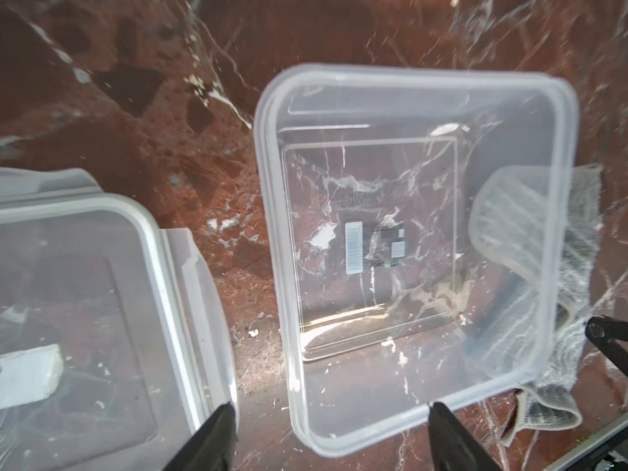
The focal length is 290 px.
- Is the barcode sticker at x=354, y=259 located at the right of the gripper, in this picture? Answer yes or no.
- Yes
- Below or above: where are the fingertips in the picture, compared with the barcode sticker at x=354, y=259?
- Below
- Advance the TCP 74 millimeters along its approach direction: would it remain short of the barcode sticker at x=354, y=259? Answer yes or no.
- Yes
